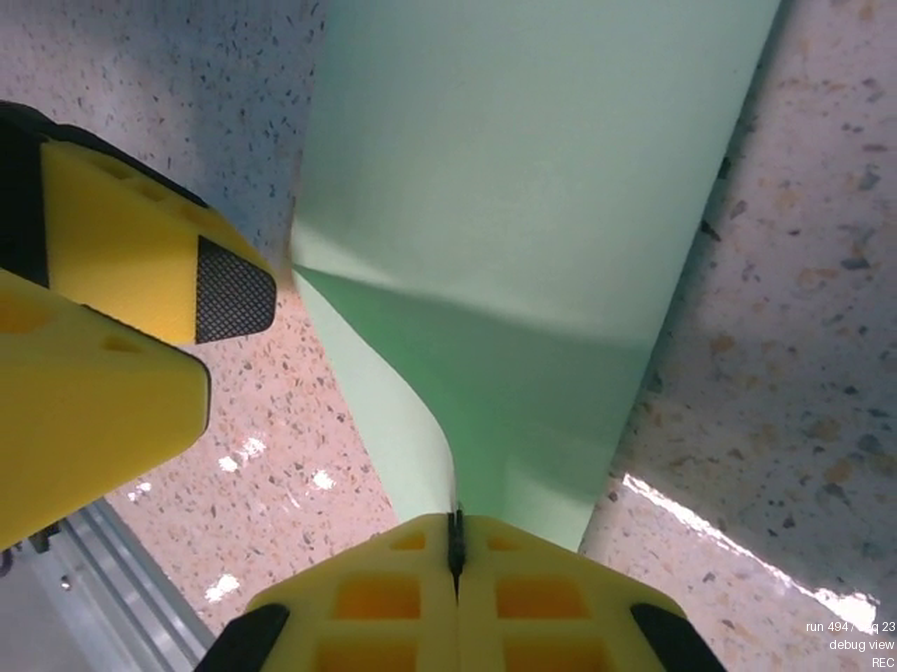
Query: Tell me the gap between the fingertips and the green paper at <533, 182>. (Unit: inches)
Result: My estimate: 2.7 inches.
